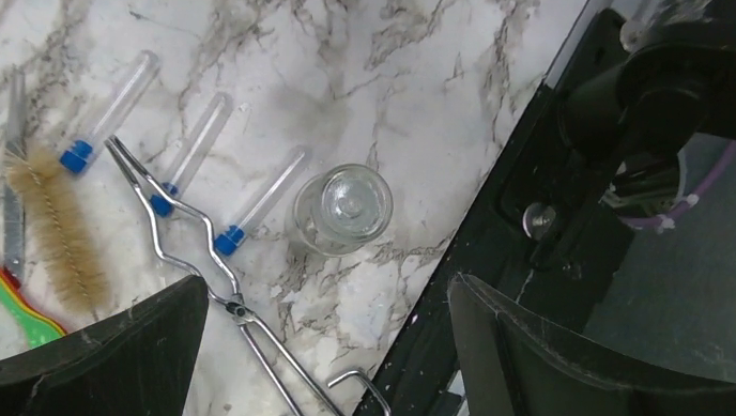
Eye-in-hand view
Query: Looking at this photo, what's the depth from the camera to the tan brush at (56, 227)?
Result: About 24.0 centimeters.
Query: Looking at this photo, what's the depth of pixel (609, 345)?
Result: About 34.7 centimeters.
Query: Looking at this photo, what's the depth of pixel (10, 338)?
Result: About 24.0 centimeters.
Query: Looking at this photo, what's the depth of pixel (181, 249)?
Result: About 27.2 centimeters.
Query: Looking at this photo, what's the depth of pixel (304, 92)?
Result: About 30.7 centimeters.
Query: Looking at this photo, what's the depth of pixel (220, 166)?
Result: About 28.5 centimeters.
